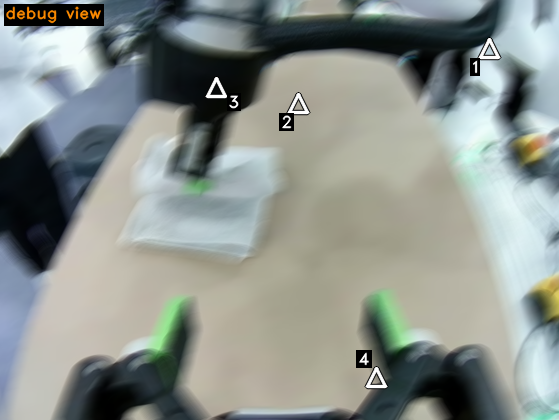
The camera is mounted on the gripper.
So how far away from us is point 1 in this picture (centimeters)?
57.1 cm
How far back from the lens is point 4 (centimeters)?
28.0 cm
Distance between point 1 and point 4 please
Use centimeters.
76.2 cm
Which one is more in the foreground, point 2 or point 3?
Point 3
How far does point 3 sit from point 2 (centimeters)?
41.6 cm
